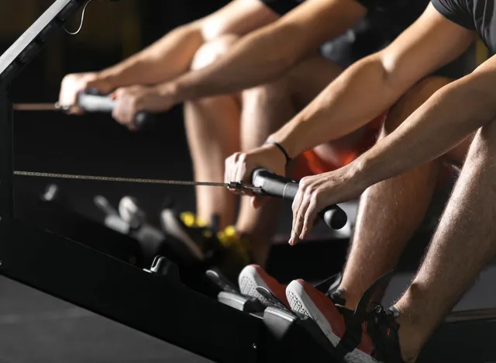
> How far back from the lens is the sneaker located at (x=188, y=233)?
3642 mm
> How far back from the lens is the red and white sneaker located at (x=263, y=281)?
2896 mm
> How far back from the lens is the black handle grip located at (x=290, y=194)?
2591 mm
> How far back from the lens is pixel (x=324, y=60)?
3409 mm
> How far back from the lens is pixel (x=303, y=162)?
3372 mm
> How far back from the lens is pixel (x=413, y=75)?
2918 mm
